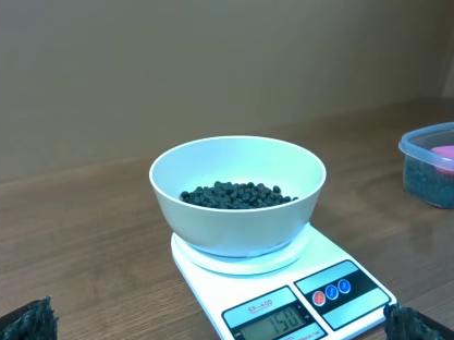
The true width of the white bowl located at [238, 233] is 13.4 cm.
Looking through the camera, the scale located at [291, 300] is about 30.0 cm away.
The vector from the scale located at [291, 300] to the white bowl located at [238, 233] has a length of 7.5 cm.
